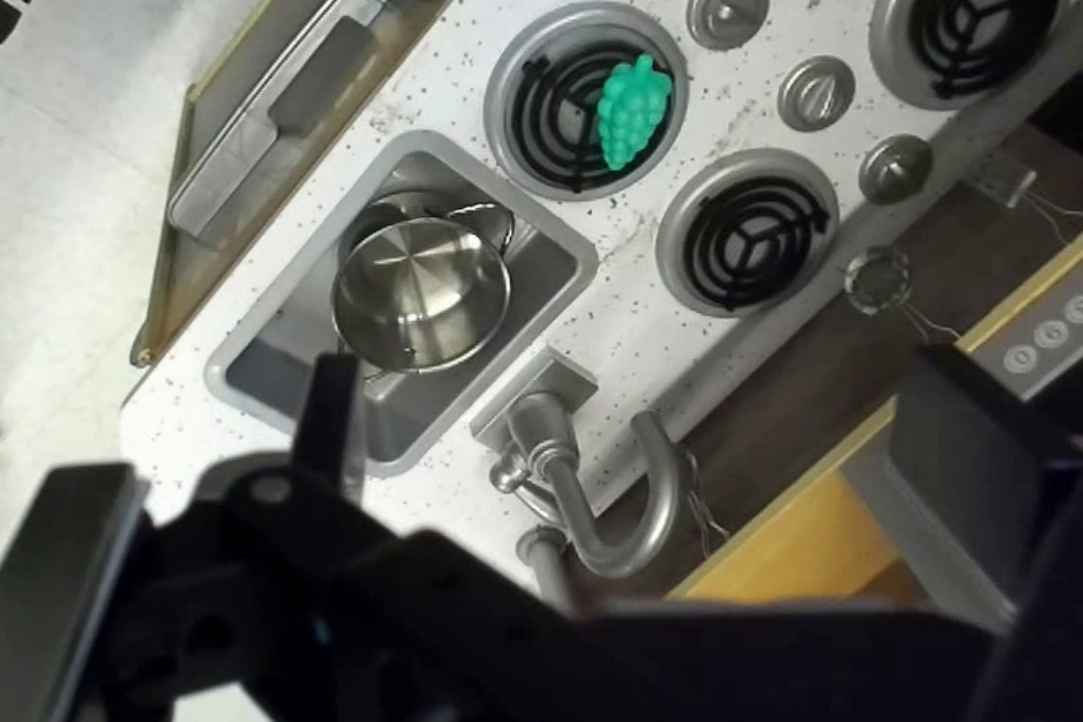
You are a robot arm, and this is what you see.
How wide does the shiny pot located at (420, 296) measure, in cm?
Around 12.9 cm

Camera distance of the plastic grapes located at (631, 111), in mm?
Around 633 mm

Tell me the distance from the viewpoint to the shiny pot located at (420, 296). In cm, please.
Around 72.0 cm

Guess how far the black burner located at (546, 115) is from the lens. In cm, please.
Around 63.2 cm

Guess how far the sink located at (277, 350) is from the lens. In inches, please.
Around 28.4 in

